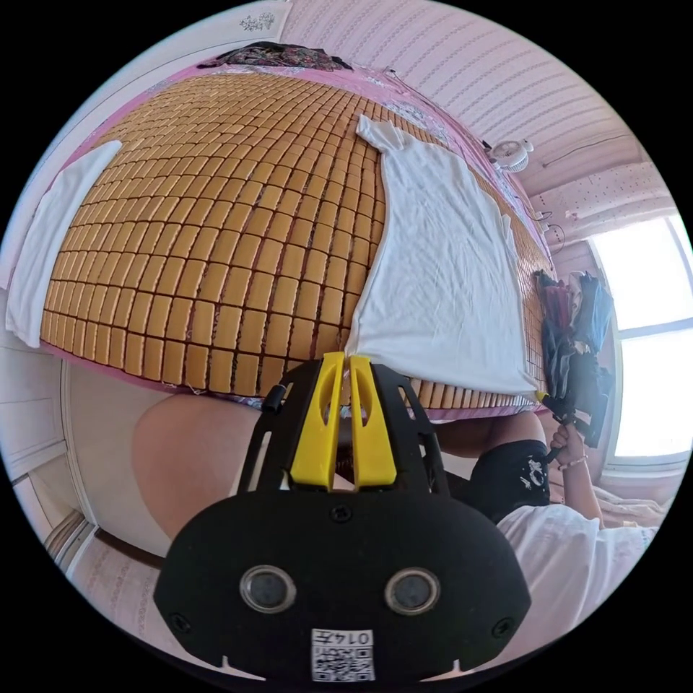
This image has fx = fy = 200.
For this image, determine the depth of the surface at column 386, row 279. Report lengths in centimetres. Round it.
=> 27cm
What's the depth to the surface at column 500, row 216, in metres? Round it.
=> 0.54m
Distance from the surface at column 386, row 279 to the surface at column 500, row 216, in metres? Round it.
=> 0.74m
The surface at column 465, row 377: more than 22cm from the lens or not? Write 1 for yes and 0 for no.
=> 1
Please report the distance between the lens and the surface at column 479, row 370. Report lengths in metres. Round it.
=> 0.35m
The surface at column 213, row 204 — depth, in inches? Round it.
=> 7in
